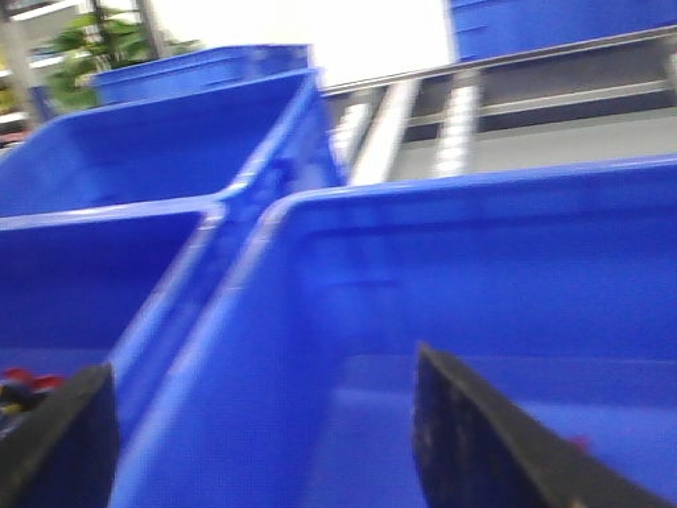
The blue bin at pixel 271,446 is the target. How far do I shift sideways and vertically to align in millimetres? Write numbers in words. Right eight millimetres, down two hundred twelve millimetres
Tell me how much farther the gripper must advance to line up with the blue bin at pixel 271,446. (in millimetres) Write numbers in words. Two hundred fifty millimetres
